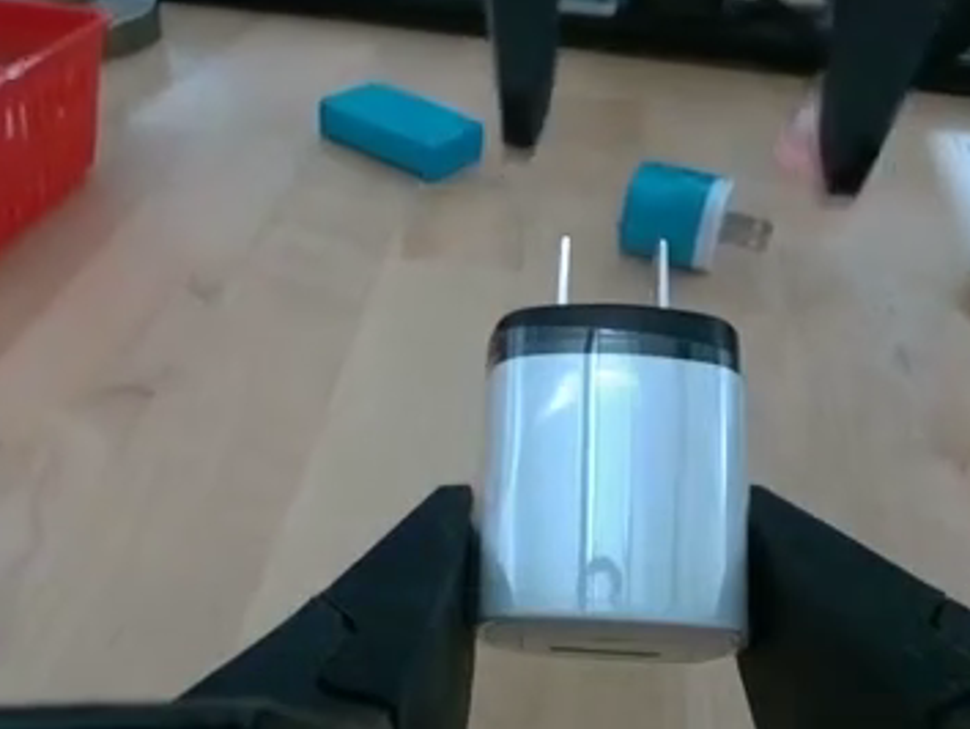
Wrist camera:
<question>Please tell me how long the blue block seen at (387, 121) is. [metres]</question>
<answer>I'd guess 0.07 m.</answer>
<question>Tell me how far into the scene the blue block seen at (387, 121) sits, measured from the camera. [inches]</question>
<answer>Looks like 14 in.</answer>
